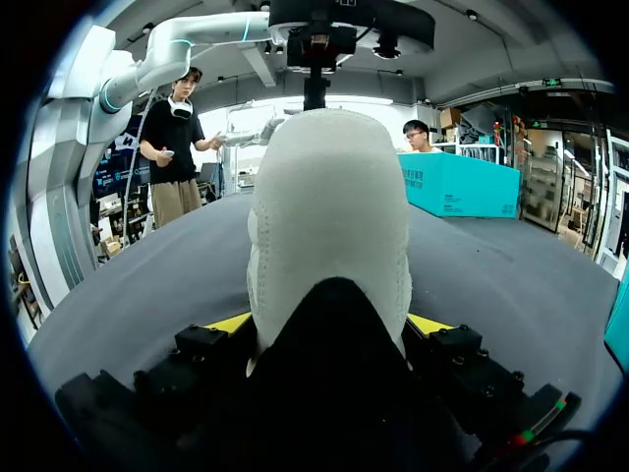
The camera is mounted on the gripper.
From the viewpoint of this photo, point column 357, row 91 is 13 feet away.
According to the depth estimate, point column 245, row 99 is 12 feet from the camera.
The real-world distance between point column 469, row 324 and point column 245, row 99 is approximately 18 feet.
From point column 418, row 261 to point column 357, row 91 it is 17 feet.
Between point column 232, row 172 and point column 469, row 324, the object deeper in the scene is point column 232, row 172.
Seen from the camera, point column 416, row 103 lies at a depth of 13 feet.
